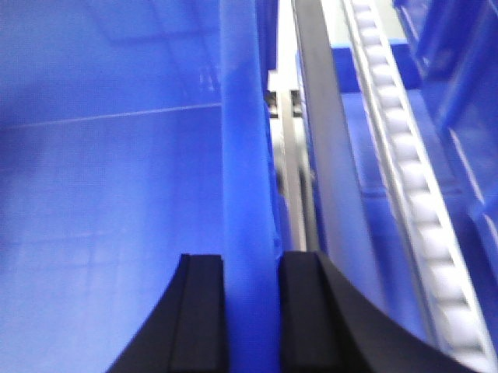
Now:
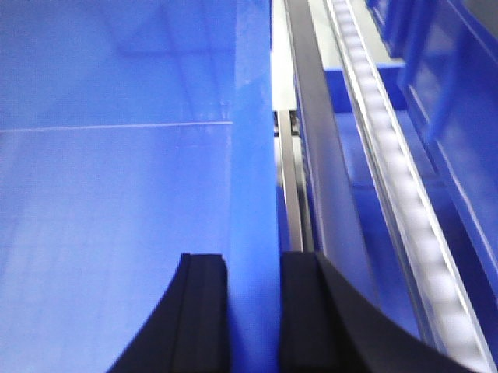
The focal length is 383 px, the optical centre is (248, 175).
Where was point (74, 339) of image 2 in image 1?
out of view
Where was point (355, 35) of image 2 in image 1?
[366, 8]
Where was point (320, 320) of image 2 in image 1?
on the gripper
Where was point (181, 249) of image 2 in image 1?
hidden
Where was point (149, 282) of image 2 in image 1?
hidden
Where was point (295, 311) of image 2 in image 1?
on the gripper
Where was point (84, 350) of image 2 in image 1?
out of view
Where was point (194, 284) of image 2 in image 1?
on the gripper
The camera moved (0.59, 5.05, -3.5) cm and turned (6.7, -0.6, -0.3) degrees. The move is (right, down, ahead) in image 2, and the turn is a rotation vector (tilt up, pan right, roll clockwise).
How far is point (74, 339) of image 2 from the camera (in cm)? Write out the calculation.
Match in image 1: out of view, so can't triangulate
Depth ≈ 25.9 cm
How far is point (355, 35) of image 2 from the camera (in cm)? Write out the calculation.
Match in image 1: (366, 8)
Lens distortion: small
With the camera's turn undone = (366, 8) rotated by (-6.7, 0.6, 0.3) degrees = (366, 59)
Disparity in y = 59 − 35 = 24 px
Pixels from centre = 59 − 175 = -116 px
Depth = (focal length × move down − pixels from centre × move ahead) / disparity = (383 × 5.05 − (-116) × (-3.5)) / 24 = (1934.15 − 406) / 24 = 1528.15 / 24 = 63.7 cm
